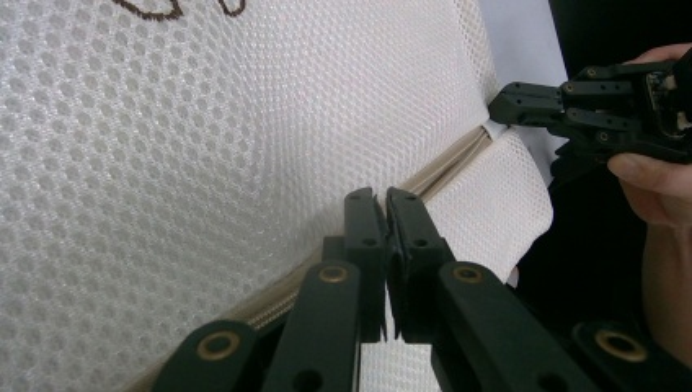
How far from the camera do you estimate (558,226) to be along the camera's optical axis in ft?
1.15

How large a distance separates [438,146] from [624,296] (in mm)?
313

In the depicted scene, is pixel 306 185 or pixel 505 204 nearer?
pixel 306 185

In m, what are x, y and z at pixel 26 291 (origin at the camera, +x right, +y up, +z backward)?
(-0.066, -0.020, -0.073)

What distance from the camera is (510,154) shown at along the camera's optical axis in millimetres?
224

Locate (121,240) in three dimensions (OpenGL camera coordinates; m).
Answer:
(-0.054, -0.011, -0.084)

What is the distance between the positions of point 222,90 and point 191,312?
63 millimetres

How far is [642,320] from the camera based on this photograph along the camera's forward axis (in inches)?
13.50

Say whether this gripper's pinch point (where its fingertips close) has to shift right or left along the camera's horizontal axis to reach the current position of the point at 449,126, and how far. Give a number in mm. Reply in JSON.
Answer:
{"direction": "right", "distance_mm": 47}

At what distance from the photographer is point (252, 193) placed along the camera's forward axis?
0.355 feet

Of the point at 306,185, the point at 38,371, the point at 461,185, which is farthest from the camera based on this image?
the point at 461,185

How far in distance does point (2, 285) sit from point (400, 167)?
133 millimetres

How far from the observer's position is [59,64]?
0.08 metres

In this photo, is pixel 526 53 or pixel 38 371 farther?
pixel 526 53

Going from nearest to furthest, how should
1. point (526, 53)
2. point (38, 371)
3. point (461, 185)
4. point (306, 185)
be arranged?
point (38, 371)
point (306, 185)
point (461, 185)
point (526, 53)

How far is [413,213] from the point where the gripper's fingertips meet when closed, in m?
0.02

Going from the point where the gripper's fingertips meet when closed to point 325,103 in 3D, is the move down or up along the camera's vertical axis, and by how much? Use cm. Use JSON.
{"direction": "up", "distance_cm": 4.2}

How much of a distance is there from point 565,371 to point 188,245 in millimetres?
86

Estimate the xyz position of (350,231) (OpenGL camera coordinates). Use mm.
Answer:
(1, -8, -86)

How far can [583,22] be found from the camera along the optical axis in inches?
15.75

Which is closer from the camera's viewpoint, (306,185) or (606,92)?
(306,185)

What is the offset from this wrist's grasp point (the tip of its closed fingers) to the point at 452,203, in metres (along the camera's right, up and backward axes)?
(0.045, 0.004, -0.068)

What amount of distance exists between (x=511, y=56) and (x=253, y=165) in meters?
0.26

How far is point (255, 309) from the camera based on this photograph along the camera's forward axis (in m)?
0.09

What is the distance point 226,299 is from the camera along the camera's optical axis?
9.6 cm

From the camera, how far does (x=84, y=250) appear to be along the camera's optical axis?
80 millimetres
